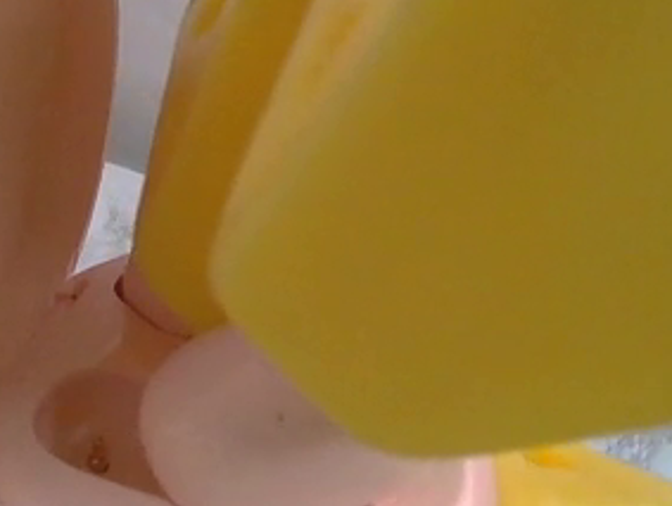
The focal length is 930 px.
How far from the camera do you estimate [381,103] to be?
0.037 meters

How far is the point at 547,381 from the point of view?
1.66 inches

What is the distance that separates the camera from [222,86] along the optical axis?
68 millimetres

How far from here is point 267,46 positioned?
0.068 m

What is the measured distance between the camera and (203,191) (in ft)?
0.227

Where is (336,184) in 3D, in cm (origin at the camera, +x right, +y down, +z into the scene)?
(0.0, -0.3, 3.9)

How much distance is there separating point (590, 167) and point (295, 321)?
0.015 metres

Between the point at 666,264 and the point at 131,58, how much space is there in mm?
779

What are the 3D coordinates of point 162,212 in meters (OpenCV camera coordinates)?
(-0.013, -0.003, 0.070)

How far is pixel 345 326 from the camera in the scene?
0.141 feet

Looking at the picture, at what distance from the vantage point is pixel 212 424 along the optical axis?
0.062 m

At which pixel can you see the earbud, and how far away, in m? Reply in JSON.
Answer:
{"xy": [250, 440], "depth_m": 0.061}

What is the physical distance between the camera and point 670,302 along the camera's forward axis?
1.54 inches
